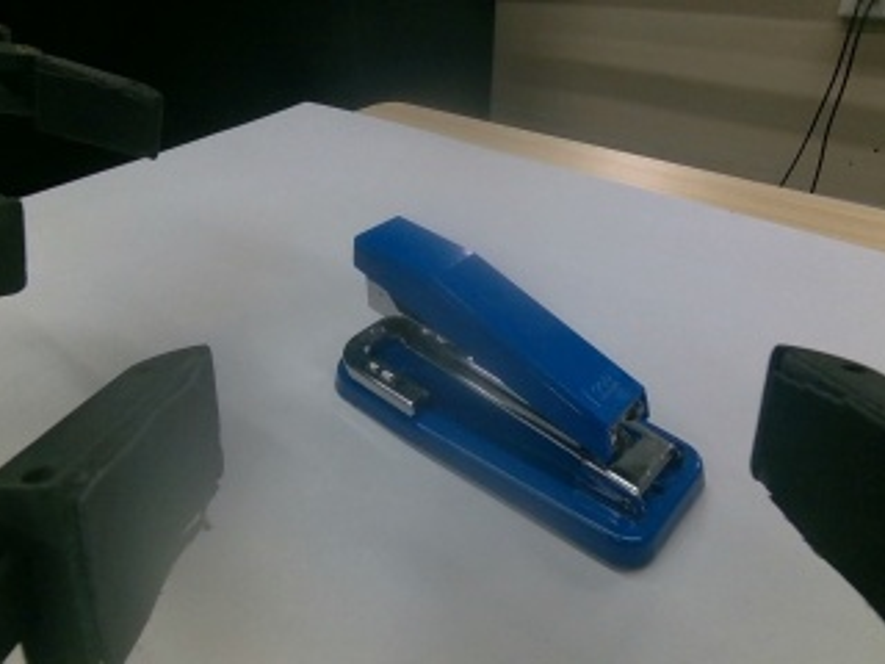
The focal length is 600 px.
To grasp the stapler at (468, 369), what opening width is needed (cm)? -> 6 centimetres
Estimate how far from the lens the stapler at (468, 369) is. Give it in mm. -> 204 millimetres
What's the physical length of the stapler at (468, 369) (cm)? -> 13 centimetres
